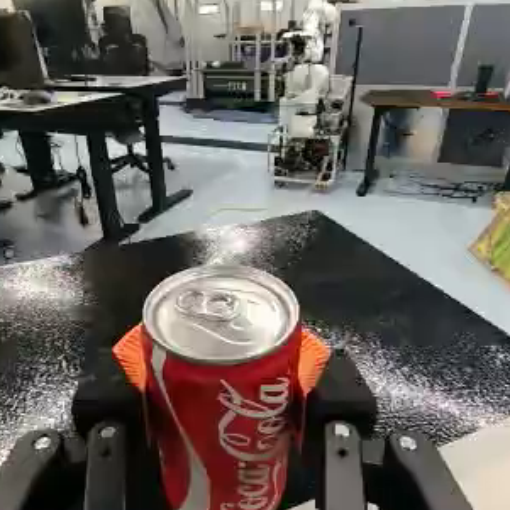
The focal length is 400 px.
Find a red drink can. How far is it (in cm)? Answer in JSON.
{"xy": [234, 437], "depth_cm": 13.4}
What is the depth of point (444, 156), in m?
2.971
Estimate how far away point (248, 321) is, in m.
0.132
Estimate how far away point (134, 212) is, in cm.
259.2
